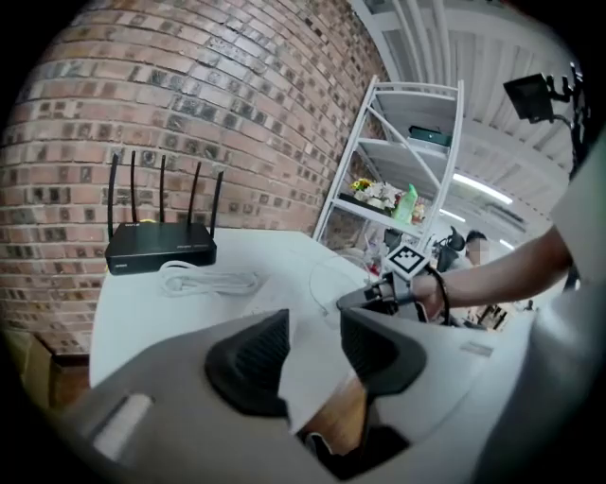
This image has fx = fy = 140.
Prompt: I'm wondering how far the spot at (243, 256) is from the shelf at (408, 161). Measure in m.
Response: About 1.00 m, straight-line.

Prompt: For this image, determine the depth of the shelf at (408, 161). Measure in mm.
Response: Close to 686 mm.

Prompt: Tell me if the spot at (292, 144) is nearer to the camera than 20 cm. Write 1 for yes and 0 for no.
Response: 0

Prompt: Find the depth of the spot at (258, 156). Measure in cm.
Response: I'd say 49 cm.

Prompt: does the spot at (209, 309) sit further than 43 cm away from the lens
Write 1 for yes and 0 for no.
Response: 0

